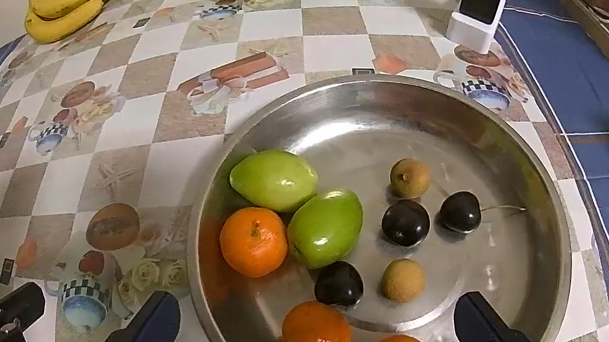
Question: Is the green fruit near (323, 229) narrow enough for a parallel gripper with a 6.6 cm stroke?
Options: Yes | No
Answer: Yes

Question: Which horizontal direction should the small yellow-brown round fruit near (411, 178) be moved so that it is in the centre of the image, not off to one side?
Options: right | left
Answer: left

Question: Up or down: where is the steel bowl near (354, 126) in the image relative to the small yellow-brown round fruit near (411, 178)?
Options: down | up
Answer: up

